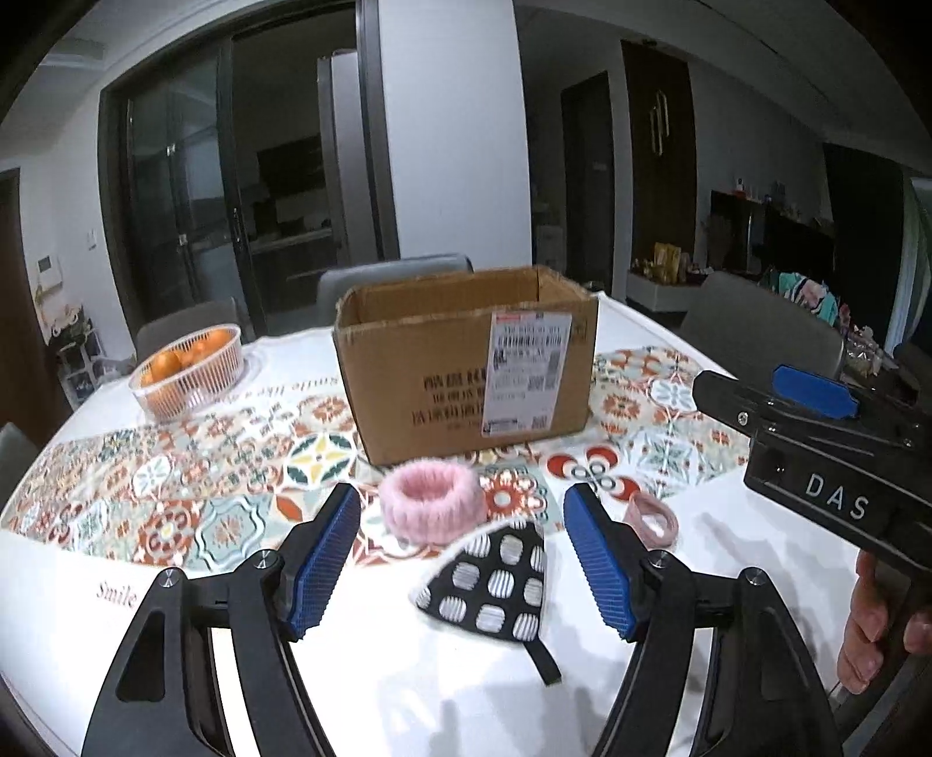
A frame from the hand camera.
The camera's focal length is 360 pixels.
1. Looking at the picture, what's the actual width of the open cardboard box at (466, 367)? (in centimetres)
about 23.0 cm
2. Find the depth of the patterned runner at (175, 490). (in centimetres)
about 32.5 cm
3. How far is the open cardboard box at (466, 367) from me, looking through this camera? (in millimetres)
about 305 mm
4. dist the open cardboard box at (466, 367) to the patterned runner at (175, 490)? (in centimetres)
about 38.3 cm
